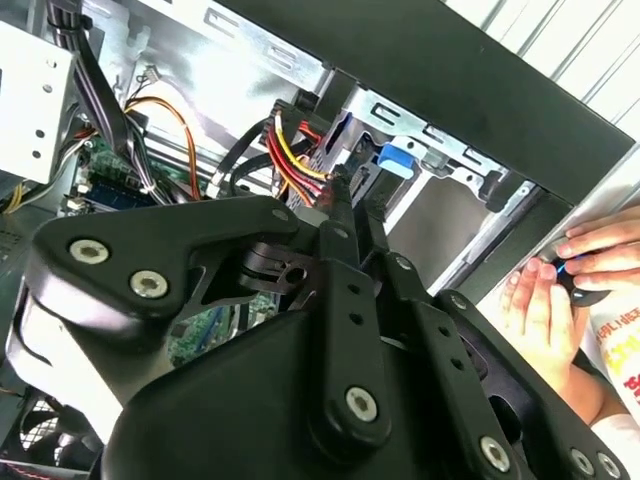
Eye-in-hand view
How far is the point at 200,97 located from the point at 468,169? (Unit: metres) Just the number.
0.220
Depth-wise, which is further back, the point at 468,169 or the point at 515,309?
point at 515,309
I need to know if the point at 200,97 is closer than 0.1 m to the camera. Reply YES or NO.
NO.
How far into the scene is the point at 388,39, counting from the camera? (Unit: metres) Just the number.
0.139
